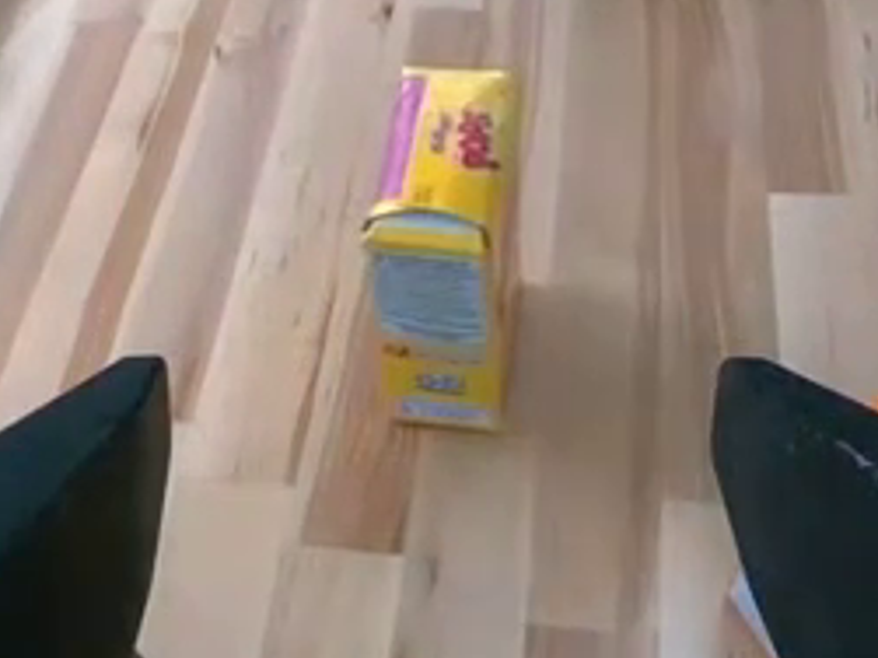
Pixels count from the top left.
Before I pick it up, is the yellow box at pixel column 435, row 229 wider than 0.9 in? yes
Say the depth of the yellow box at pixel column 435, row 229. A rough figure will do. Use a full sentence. The estimated depth of the yellow box at pixel column 435, row 229 from the camera is 13 in.
